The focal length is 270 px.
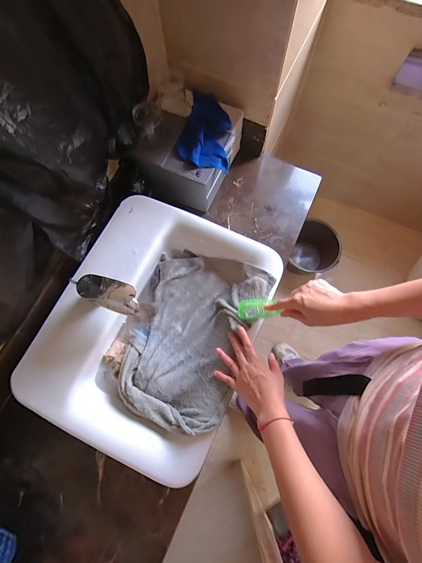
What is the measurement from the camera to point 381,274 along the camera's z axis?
4.680 ft

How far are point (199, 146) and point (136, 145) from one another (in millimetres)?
152

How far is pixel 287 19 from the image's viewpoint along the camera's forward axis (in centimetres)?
52.2

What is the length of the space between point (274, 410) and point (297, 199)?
0.59 m

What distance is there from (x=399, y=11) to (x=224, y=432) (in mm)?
1529

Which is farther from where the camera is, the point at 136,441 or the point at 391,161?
the point at 391,161

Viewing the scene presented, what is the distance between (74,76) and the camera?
0.45 meters

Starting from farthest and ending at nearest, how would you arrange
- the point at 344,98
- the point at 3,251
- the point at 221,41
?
the point at 344,98
the point at 221,41
the point at 3,251

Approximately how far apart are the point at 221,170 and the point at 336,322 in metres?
0.47

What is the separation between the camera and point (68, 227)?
0.59 m

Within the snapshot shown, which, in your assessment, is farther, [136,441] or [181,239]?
[181,239]

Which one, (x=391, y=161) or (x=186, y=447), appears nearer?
(x=186, y=447)

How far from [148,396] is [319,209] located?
1.32 meters

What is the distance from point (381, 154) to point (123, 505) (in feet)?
4.77

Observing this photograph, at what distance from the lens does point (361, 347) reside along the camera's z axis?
52.2cm

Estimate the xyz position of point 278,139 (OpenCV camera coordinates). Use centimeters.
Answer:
(32.7, -68.6, 131.4)

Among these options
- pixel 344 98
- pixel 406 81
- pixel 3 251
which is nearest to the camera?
pixel 3 251

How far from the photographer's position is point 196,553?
80.9 centimetres

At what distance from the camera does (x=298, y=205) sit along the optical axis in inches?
31.02

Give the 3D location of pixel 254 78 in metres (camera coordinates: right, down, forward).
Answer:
(0.102, -0.481, 0.642)

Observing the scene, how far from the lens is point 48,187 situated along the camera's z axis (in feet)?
1.60

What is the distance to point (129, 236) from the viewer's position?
651mm

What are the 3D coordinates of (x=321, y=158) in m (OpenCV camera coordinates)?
(0.533, -0.592, 1.310)
